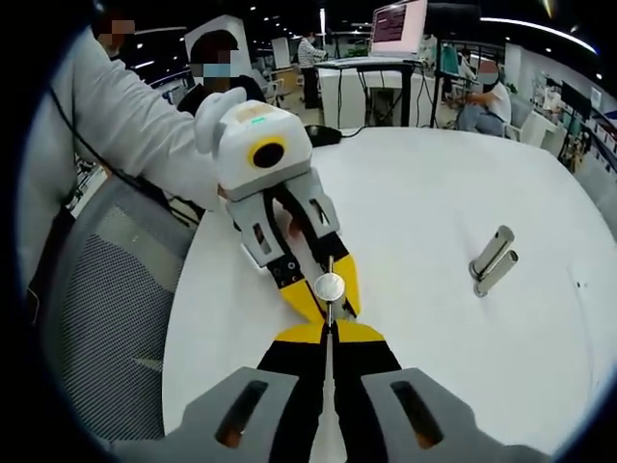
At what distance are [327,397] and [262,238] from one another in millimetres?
139

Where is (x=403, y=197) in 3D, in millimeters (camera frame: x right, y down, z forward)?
(112, -48, 259)

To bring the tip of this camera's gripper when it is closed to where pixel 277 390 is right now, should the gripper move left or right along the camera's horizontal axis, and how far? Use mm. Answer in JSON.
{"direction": "left", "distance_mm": 17}

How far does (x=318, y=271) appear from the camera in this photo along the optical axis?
0.202 m

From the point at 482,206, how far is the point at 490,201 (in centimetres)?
3.1

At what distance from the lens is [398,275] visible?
18.7 centimetres

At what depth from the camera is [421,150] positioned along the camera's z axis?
1.122ft

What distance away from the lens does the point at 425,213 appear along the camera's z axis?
236 millimetres

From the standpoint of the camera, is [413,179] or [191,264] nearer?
[191,264]

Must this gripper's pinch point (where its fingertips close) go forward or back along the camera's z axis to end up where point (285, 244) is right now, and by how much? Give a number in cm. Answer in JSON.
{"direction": "forward", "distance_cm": 3.6}

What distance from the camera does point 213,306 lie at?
184 mm

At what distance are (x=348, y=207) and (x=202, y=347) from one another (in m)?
0.234

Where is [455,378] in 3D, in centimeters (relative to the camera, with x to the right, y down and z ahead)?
(11.4, 12.4, 11.0)

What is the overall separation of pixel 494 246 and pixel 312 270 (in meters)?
0.181

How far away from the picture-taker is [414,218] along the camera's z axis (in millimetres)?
232

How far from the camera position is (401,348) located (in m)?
0.141

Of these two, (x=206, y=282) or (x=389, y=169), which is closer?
(x=206, y=282)

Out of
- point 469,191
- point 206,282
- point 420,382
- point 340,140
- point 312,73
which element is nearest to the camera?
point 420,382

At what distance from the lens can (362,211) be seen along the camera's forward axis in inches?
9.81

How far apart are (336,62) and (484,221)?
0.494m

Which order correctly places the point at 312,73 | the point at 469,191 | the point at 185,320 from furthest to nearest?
the point at 312,73 > the point at 469,191 > the point at 185,320

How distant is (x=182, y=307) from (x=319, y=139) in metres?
0.363

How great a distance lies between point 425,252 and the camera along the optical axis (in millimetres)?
200

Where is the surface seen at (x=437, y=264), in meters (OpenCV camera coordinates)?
(0.121, 0.034, 0.187)

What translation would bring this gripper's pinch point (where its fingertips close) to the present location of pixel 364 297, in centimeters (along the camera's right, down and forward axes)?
(3.6, -0.2, 5.2)

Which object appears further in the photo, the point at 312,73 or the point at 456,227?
the point at 312,73

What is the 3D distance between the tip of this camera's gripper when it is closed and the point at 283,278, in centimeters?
4.8
